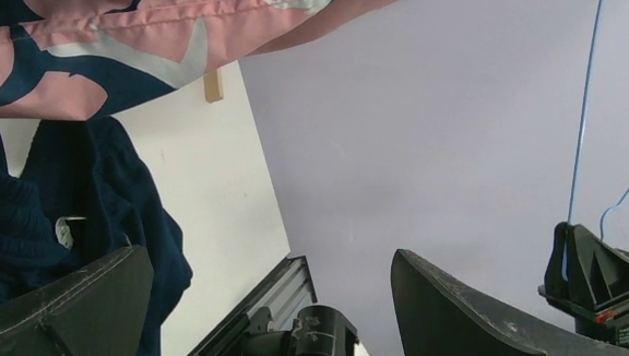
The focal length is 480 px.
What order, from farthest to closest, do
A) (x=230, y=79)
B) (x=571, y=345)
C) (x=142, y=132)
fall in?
(x=230, y=79) > (x=142, y=132) > (x=571, y=345)

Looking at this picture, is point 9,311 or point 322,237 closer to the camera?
point 9,311

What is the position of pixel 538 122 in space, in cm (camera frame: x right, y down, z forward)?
(34.8, -8.5, 76.4)

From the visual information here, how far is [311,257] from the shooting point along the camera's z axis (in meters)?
0.886

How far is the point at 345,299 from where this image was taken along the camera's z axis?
88.5cm

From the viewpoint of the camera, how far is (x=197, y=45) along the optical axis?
28.2 cm

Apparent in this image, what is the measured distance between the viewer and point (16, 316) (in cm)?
8.3

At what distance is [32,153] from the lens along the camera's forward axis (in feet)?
1.182

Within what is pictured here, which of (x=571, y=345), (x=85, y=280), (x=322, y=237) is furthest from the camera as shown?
(x=322, y=237)

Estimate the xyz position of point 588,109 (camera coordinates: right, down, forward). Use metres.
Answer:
(0.414, -0.103, 0.750)

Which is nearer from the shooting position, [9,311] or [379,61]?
[9,311]

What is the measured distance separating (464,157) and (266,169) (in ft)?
1.086

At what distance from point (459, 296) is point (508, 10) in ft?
2.452

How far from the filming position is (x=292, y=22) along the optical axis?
0.294 meters

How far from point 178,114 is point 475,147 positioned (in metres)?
0.476

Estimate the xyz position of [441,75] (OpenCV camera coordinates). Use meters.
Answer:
(0.202, -0.162, 0.783)

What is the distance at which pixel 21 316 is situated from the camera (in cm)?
8.3

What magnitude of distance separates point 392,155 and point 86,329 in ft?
2.456

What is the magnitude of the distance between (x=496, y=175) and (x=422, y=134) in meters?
0.136

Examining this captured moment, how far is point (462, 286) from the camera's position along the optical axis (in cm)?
10.7

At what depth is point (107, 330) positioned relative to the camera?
0.360 ft

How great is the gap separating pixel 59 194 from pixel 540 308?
30.34 inches

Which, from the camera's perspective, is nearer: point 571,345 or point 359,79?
point 571,345
